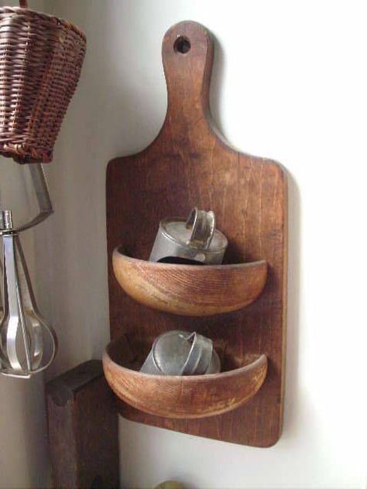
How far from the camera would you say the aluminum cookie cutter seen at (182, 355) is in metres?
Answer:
It's 0.85 metres away.
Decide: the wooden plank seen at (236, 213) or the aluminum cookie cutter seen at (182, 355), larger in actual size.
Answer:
The wooden plank is larger.
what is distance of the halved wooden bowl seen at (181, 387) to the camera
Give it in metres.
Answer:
I'd say 0.81 metres.
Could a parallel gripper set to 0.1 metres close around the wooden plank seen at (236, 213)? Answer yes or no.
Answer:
No
